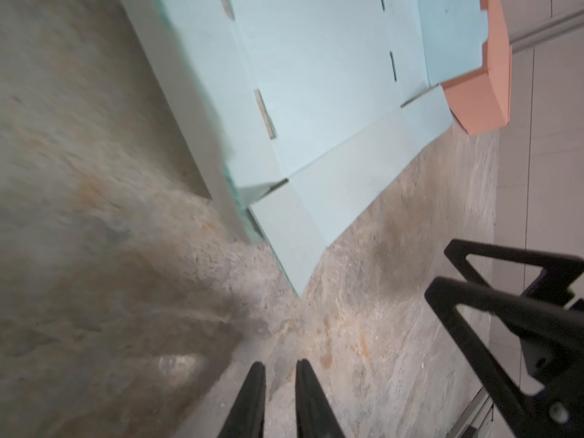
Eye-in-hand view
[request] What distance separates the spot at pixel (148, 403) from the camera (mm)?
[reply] 79
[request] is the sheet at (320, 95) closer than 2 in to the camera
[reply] no
